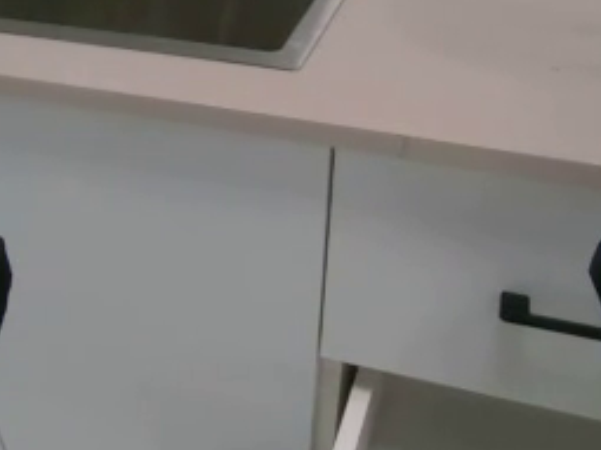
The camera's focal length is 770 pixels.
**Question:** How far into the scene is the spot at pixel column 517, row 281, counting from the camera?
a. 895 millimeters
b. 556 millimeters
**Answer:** b

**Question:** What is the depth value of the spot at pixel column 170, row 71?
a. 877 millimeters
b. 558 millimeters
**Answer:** b

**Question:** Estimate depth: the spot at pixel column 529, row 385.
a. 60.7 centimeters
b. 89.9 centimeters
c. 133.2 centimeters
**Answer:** a

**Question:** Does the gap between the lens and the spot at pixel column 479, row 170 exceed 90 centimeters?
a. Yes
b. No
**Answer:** b

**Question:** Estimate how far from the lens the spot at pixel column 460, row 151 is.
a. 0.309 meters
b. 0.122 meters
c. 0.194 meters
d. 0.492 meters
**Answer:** d

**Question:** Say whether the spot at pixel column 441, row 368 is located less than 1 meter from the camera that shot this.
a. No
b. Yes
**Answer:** b

